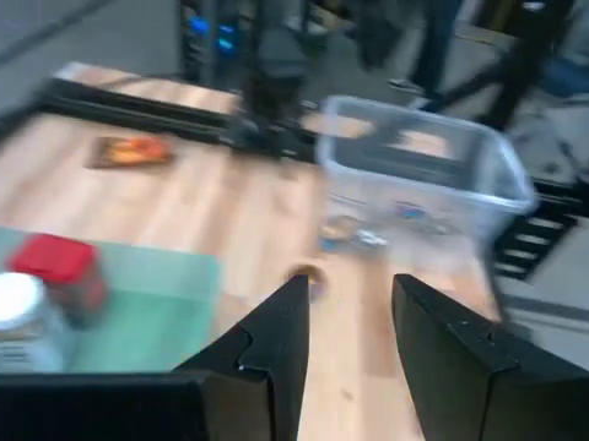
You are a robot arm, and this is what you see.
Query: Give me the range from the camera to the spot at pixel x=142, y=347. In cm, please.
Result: 41.3 cm
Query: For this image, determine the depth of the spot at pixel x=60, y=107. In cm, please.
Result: 68.5 cm
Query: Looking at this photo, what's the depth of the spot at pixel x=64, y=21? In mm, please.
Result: 3117 mm
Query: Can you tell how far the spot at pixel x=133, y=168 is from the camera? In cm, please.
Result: 61.8 cm
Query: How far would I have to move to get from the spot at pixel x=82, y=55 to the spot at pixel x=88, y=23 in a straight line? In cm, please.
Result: 58.1 cm
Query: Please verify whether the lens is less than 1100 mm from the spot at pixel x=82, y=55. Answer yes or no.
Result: no
